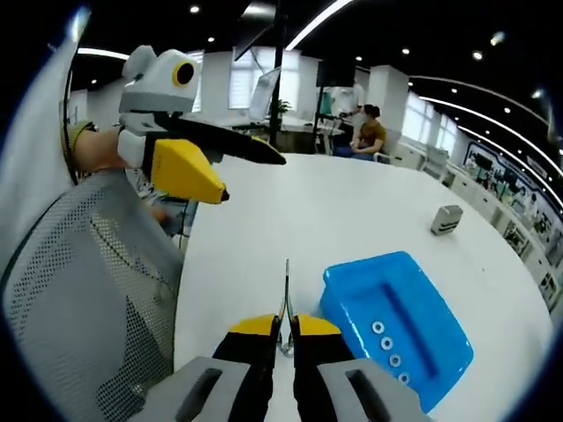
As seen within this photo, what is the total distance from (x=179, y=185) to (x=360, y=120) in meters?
2.325

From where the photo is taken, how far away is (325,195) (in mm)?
411

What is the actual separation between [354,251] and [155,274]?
278 millimetres

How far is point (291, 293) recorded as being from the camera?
203mm

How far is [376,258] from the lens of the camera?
0.185 m

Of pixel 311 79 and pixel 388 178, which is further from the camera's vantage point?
pixel 311 79

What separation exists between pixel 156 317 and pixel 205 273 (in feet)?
0.284

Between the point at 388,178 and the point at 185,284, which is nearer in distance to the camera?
the point at 185,284

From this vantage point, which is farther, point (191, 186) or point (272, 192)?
point (272, 192)

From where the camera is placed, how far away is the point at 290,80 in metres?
3.071

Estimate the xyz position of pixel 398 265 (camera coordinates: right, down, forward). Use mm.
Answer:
(139, 48, 190)

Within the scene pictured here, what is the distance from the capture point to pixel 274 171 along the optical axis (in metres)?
0.506

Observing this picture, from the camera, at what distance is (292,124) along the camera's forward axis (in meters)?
1.870

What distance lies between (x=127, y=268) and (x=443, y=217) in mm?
549

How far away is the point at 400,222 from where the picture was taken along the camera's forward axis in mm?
350

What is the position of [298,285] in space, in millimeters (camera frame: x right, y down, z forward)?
(18, 71, 212)

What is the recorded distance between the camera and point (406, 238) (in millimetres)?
304
